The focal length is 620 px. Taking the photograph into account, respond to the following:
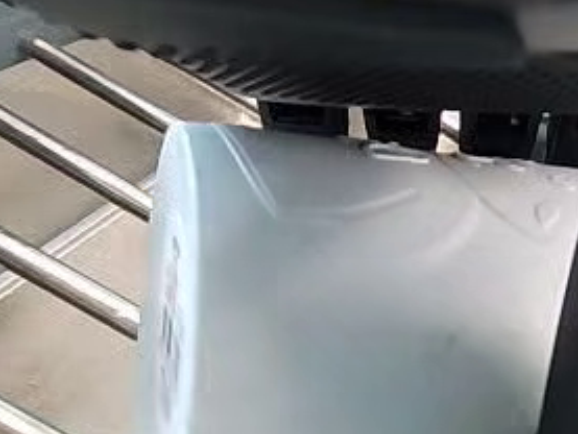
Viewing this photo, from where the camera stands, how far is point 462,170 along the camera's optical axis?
0.088 meters

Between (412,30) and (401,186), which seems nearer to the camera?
(412,30)

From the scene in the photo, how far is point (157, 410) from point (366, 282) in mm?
35

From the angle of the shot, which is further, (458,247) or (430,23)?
(458,247)

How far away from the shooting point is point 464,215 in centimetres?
8.2

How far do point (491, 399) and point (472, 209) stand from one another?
0.026m

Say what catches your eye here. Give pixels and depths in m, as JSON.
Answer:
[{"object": "white plastic cup", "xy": [351, 393], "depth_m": 0.076}]

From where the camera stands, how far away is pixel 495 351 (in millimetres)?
76

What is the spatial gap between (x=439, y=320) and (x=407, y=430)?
0.047 ft

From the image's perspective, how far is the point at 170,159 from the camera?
97 mm

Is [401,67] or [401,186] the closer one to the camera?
[401,67]

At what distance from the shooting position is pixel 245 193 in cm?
8.3

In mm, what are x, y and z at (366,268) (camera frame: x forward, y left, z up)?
(79, -10, -6)

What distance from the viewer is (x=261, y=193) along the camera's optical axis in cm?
8.3

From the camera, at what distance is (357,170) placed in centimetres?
8.6

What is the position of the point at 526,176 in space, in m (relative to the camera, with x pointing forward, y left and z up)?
(0.087, -0.034, 0.006)

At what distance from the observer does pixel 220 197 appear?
83 millimetres

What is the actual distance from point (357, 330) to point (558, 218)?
0.033 metres
